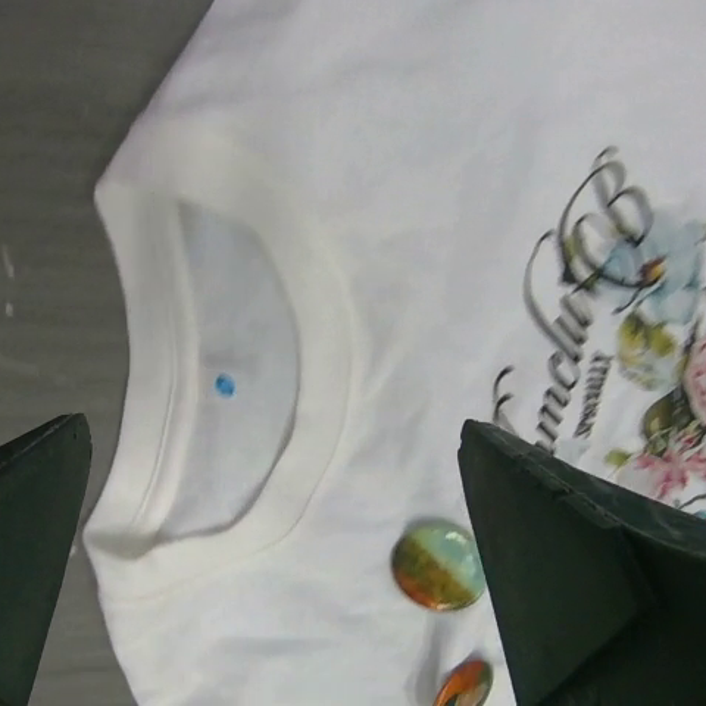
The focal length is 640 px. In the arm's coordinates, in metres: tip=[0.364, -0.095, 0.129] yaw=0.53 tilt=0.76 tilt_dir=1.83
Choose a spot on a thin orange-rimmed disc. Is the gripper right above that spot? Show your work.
Thin orange-rimmed disc: at (477, 669)
Going straight down, the gripper lands at: (205, 361)
Error right in the image ≈ 0.131 m
Error up in the image ≈ -0.159 m
Image right, in the arm's axes = (cos(yaw), sin(yaw)) = (cos(0.53), sin(0.53)) = (0.863, 0.506)
Image up, in the arm's axes = (-sin(yaw), cos(yaw)) = (-0.506, 0.863)
Move = error right * image right + error up * image up = 0.131 * (0.863, 0.506) + (-0.159) * (-0.506, 0.863) = (0.194, -0.071) m
Target = tip + move = (0.364, -0.095) + (0.194, -0.071) = (0.558, -0.166) m
Length of the move = sqrt(0.194^2 + (-0.071)^2) = 0.207 m
Lined up (within 0.02 m)? 0.207 >= 0.02, so no
